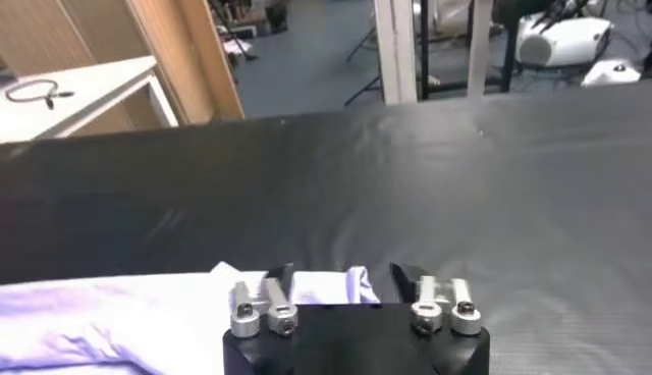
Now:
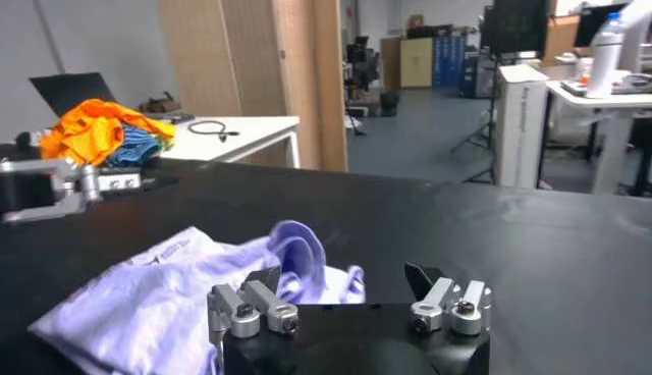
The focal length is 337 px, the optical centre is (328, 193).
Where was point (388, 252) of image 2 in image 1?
[227, 228]
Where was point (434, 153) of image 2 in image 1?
[330, 65]
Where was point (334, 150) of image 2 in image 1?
[221, 83]
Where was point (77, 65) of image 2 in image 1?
out of view
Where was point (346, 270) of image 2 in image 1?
[176, 266]
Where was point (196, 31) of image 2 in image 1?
out of view
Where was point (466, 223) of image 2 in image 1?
[315, 169]
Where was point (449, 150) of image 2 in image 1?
[345, 59]
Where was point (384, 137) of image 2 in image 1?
[277, 56]
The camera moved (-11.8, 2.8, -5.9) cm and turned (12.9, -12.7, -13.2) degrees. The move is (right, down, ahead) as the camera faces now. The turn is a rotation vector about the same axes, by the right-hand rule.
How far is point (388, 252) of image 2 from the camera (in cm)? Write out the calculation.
In image 1: (227, 228)
Lens distortion: small
Corrected for the turn = (227, 228) rotated by (-12.9, 12.7, 13.2) degrees = (288, 288)
Shift in x = 288 − 388 = -100 px
Pixels from centre = 288 − 328 = -40 px
Depth = (focal length × move right − pixels from centre × move ahead) / shift = (337 × (-11.8) − (-40) × (-5.9)) / (-100) = (-3976.6 − 236) / (-100) = -4212.6 / (-100) = 42.1 cm
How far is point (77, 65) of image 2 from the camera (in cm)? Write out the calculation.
In image 1: out of view, so can't triangulate
Depth ≈ 313.1 cm
